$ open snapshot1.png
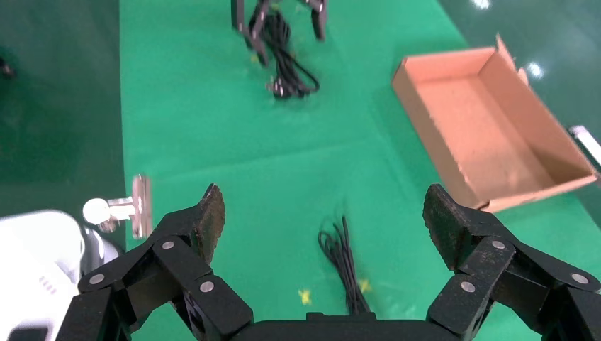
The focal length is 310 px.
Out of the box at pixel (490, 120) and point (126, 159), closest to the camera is point (126, 159).
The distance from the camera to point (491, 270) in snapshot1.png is 0.085 m.
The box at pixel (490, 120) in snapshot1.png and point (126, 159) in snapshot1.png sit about 0.523 m from each other.
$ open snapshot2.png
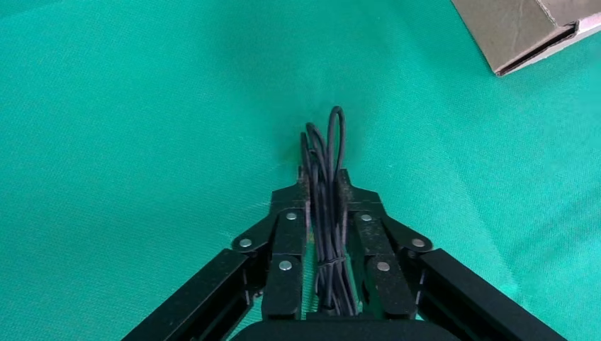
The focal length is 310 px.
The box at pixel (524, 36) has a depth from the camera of 0.163 m.
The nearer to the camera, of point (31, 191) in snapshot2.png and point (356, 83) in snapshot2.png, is point (31, 191) in snapshot2.png.
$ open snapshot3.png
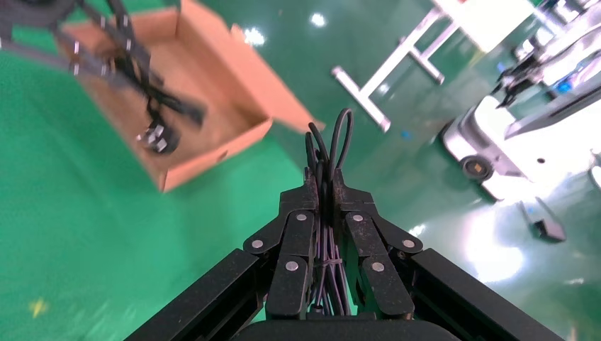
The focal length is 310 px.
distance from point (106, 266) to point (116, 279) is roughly 0.018 m
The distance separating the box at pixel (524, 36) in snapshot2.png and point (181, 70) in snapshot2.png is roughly 0.183 m.
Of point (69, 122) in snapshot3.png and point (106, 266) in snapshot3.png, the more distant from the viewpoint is point (69, 122) in snapshot3.png.
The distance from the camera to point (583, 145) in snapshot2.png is 0.206 m.
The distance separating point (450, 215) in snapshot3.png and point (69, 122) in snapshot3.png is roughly 0.728 m.
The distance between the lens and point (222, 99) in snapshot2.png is 0.165 m.
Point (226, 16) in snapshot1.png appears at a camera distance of 0.502 m.
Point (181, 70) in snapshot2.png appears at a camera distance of 0.163 m.
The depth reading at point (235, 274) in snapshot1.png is 0.318 m.
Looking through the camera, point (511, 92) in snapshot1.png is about 0.487 m away.
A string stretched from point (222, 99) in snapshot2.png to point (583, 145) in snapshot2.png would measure 0.237 m.
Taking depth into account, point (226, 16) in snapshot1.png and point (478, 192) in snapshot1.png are 0.468 m apart.
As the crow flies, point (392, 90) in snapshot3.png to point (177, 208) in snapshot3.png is 0.688 m.
